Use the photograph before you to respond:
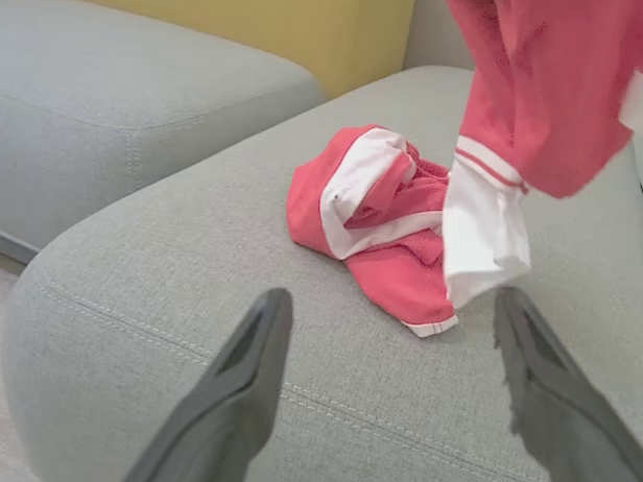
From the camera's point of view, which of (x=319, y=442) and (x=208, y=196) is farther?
(x=208, y=196)

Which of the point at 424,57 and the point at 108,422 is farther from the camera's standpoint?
the point at 424,57

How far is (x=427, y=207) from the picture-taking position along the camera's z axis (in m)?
0.387

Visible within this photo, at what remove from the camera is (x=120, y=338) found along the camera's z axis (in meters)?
0.396

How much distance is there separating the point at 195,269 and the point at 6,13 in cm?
89.3

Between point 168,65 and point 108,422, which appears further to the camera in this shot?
point 168,65

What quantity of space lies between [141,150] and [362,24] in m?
0.580

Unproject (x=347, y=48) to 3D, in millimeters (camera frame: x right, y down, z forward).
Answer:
(53, -405, 1076)

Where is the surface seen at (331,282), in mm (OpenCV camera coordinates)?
(8, 32, 406)

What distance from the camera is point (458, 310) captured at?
0.383 metres

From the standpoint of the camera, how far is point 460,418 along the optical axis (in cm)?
32.4

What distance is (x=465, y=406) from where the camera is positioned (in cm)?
32.9

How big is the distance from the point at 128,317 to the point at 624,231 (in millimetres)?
521

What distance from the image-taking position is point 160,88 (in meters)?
0.799

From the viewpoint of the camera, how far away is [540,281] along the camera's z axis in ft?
1.397

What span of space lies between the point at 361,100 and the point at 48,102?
1.469 feet

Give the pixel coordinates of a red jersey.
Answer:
(567, 38)

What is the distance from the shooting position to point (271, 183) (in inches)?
20.92

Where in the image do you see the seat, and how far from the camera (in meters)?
[367,435], 0.328 meters

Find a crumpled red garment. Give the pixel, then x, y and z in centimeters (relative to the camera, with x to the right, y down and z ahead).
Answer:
[378, 216], at (4.3, -1.9, 38.9)
